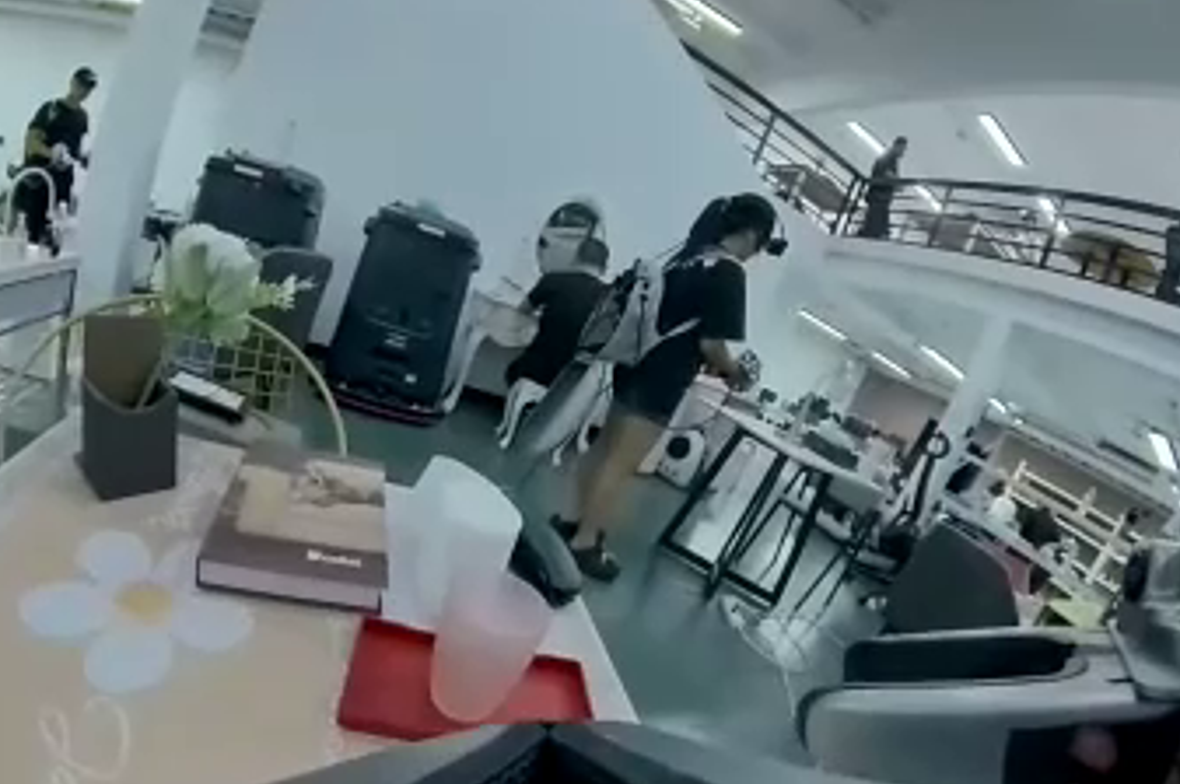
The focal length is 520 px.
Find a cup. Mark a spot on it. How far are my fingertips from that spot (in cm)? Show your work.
Where the fingertips would meet: at (575, 709), depth: about 11.0 cm
Cup: at (491, 631), depth: about 35.4 cm
Ahead = object depth - fingertip depth = 35.4 - 11.0 = 24.4 cm
Right of the fingertips: about -4.1 cm
Down from the fingertips: about 6.0 cm
Straight-line distance = sqrt(ahead^2 + right^2 + down^2) = sqrt(24.4^2 + (-4.1)^2 + 6.0^2) = 25.5 cm
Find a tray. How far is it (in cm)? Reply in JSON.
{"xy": [383, 694], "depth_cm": 36.0}
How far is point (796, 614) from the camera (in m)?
2.402
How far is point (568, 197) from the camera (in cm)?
318.9
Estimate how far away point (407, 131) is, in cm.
268.1
